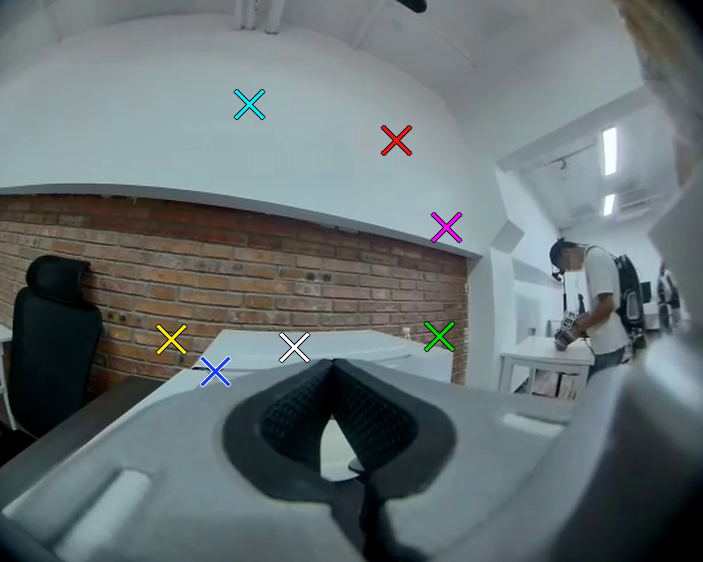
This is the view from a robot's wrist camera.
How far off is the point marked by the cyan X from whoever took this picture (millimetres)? About 567 mm.
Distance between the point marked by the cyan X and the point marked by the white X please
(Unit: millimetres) I'd say 982 mm.
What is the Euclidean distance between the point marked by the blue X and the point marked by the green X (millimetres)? ~1182 mm
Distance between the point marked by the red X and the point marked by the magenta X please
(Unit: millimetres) Approximately 577 mm.
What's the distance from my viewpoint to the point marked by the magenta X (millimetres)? Roughly 1017 mm from the viewpoint.
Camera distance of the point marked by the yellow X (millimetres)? Roughly 516 mm from the viewpoint.
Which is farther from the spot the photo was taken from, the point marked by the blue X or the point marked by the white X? The farther one is the point marked by the white X.
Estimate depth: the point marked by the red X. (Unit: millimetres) The depth is 927 mm.
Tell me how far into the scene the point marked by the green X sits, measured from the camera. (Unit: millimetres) 1113 mm from the camera.
